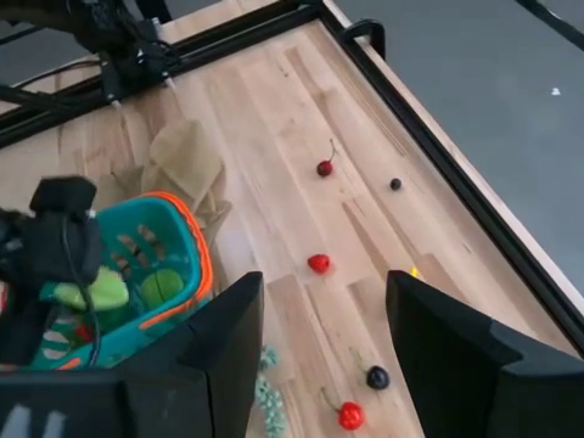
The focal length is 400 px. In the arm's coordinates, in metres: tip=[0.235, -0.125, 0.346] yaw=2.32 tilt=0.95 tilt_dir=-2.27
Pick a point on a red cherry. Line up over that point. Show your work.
Red cherry: at (351, 413)
Where the gripper would land: (360, 422)
Gap right in the picture ≈ -0.009 m
Gap up in the picture ≈ 0.008 m
Picture right, in the arm's axes = (cos(yaw), sin(yaw)) = (cos(2.32), sin(2.32)) = (-0.681, 0.732)
Picture up, in the arm's axes = (-sin(yaw), cos(yaw)) = (-0.732, -0.681)
Move = gap right × picture right + gap up × picture up = -0.009 × (-0.681, 0.732) + 0.008 × (-0.732, -0.681) = (0.000, -0.012) m
New position = tip + move = (0.235, -0.125) + (0.000, -0.012) = (0.235, -0.137) m
Length of the move = √(0.000² + (-0.012)²) = 0.012 m
Lined up before the move (within 0.02 m)? 0.012 < 0.02, so yes
